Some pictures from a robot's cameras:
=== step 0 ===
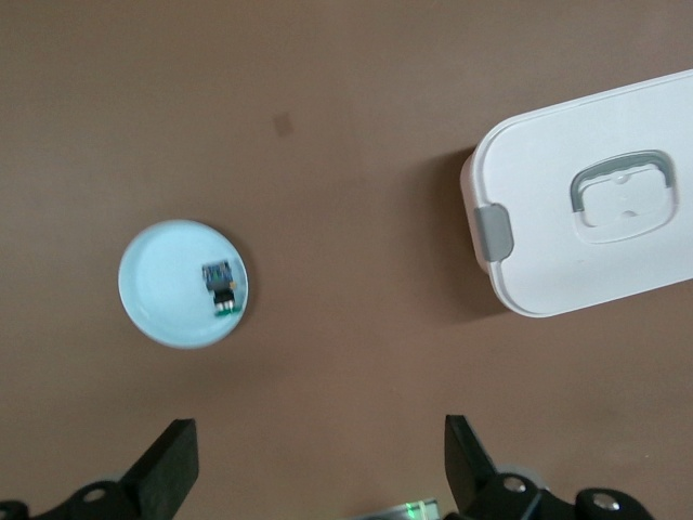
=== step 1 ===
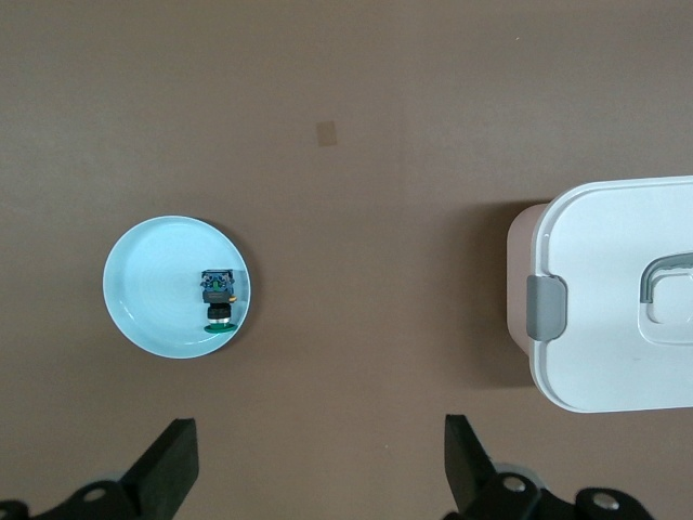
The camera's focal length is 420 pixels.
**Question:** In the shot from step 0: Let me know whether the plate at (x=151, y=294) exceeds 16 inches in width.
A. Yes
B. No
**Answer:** B.

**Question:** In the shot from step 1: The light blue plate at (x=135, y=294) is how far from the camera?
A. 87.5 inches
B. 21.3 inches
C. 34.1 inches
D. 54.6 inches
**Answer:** B.

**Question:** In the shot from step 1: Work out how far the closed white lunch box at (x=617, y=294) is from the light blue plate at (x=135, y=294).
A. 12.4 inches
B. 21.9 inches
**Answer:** B.

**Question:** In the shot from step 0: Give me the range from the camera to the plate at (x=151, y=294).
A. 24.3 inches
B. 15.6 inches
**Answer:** A.

